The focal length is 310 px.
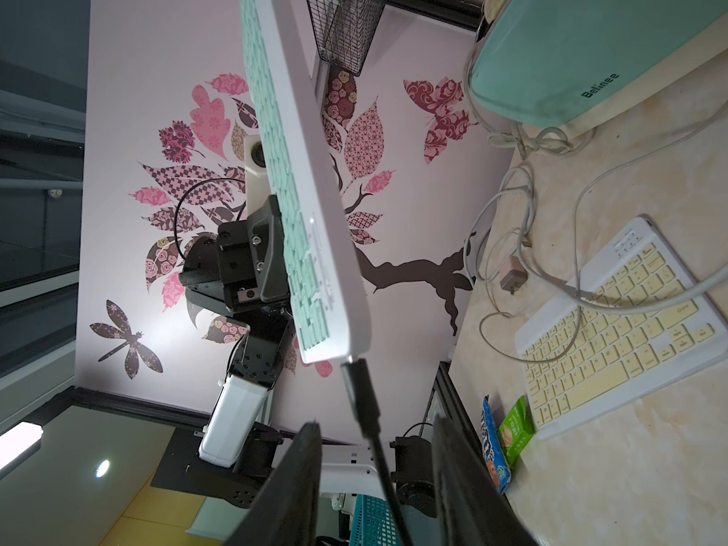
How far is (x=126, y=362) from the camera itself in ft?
2.662

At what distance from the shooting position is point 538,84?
0.360 meters

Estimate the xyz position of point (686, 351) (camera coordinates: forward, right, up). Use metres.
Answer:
(0.251, 0.272, -0.061)

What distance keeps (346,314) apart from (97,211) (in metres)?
0.898

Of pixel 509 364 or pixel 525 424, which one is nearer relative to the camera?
pixel 525 424

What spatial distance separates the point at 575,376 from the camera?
1.184 feet

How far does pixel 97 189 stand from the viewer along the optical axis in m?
0.709

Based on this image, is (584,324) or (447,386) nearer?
(584,324)

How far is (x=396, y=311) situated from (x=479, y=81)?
1.731ft

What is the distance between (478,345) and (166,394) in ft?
2.627

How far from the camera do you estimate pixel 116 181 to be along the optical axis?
27.79 inches

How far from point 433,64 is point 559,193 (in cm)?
39.9

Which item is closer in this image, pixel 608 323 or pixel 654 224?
pixel 654 224

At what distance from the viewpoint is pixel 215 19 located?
632mm

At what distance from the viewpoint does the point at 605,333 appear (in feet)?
1.088

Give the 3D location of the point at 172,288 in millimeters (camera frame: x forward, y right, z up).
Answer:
(768, -470, -33)

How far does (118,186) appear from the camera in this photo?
0.708 m

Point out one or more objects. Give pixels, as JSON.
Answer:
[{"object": "black cable", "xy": [363, 398]}]
